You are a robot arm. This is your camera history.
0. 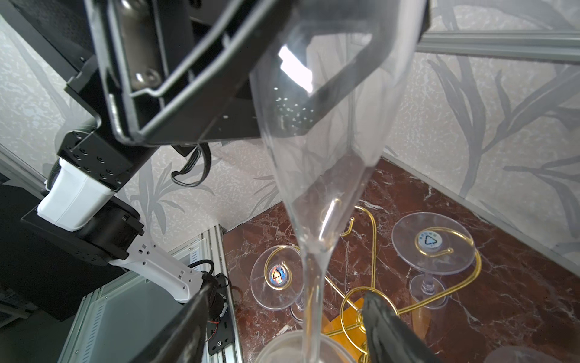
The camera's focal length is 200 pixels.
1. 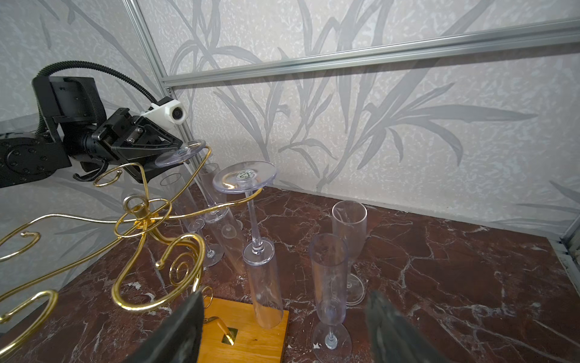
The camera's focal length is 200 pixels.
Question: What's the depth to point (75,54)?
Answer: 59.3 centimeters

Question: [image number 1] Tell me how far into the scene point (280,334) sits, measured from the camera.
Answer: 38.2 centimeters

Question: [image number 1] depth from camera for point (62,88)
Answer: 29.8 centimeters

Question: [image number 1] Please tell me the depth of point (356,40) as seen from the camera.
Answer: 46.9 centimeters

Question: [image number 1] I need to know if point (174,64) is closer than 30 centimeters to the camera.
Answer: No

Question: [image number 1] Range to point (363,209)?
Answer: 33.0 centimeters

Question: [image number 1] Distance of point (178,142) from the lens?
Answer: 31.0 centimeters

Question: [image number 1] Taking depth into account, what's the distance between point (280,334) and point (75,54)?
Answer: 88.4 centimeters

